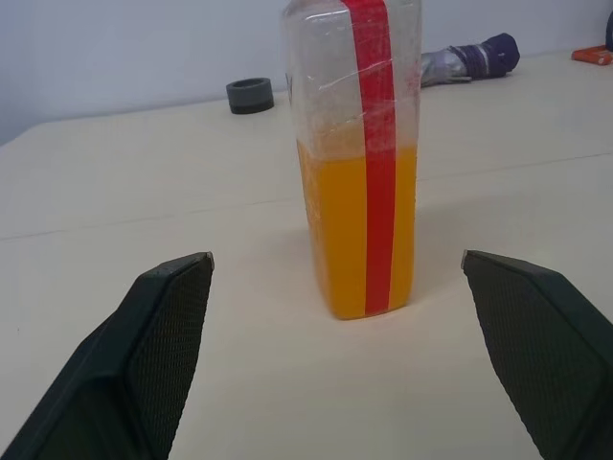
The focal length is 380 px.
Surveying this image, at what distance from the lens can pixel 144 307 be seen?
69mm

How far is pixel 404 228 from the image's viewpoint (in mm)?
167

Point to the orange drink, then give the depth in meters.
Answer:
(363, 230), 0.164 meters

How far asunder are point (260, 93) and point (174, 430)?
52.2 cm

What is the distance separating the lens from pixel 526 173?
294 mm

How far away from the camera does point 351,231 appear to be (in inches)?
6.45

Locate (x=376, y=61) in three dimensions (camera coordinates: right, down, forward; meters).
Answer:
(0.024, -0.058, 0.131)

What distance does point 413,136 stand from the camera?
0.15 m

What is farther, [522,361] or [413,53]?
[413,53]

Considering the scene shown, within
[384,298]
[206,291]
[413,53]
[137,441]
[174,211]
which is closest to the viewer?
[137,441]

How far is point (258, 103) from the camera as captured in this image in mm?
540

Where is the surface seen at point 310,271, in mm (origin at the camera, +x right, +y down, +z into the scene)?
(2, 25, 227)

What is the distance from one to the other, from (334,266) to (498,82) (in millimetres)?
479

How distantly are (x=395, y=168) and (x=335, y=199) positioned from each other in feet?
0.09

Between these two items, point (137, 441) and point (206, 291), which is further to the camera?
point (206, 291)

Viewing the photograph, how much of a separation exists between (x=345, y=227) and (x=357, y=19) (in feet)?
0.26

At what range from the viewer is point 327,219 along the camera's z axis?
162 millimetres

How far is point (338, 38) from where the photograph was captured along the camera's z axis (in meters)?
0.13
